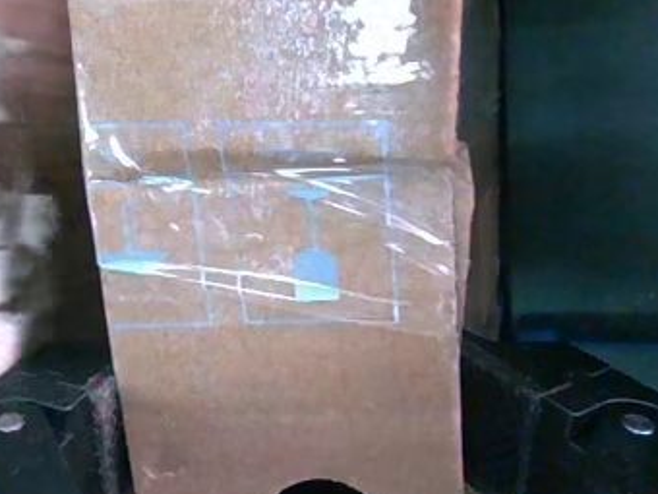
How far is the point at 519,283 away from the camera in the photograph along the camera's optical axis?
305 mm

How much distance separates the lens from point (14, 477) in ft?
0.331

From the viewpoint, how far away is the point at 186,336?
130mm

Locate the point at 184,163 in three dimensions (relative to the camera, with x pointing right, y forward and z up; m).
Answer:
(-0.022, 0.124, 0.012)

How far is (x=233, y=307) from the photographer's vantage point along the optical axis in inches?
5.06

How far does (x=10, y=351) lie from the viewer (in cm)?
13.4

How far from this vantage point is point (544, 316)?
0.997 feet

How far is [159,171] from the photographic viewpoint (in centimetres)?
12.4

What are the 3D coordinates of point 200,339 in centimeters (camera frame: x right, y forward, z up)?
(-2.0, 13.0, -1.5)

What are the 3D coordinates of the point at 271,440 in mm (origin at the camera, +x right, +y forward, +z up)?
(-9, 133, -31)

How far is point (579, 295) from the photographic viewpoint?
0.986 feet

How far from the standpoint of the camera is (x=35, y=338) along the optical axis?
139mm
